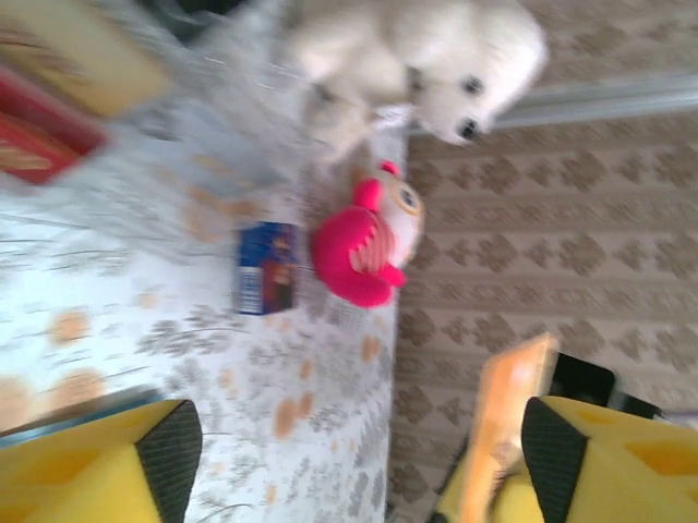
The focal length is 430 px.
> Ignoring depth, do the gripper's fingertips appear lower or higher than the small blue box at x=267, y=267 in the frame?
Lower
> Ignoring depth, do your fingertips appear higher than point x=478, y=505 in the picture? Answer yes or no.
Yes
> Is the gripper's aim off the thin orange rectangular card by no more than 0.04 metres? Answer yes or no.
No
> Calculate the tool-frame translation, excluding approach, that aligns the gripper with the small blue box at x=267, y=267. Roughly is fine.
Left by 0.07 metres and down by 0.08 metres
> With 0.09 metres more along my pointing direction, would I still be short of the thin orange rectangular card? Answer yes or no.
No
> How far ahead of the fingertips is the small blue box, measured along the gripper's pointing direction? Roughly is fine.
0.23 metres
